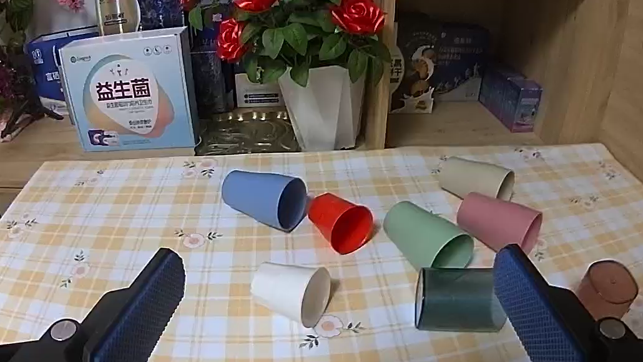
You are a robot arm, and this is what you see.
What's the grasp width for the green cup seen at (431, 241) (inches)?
2.5

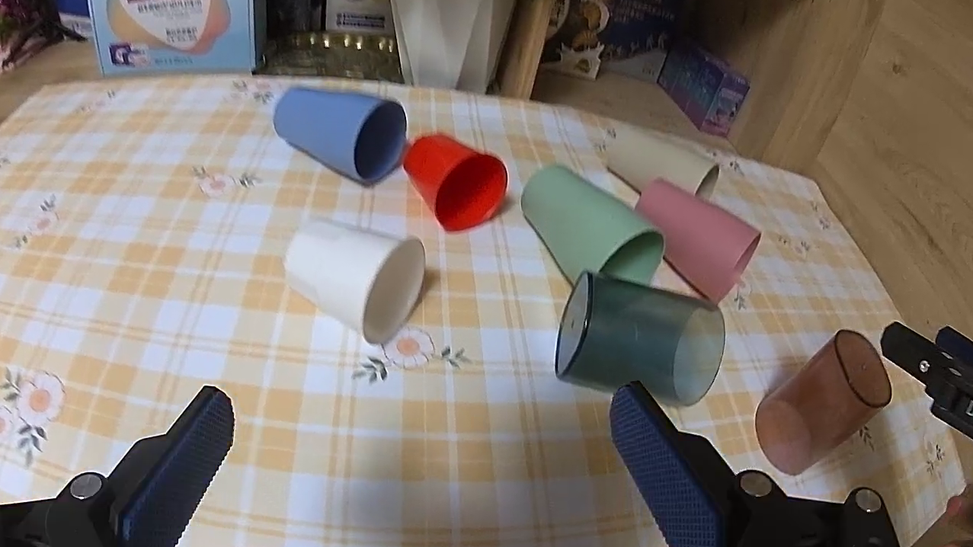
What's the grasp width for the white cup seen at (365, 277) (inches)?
2.0

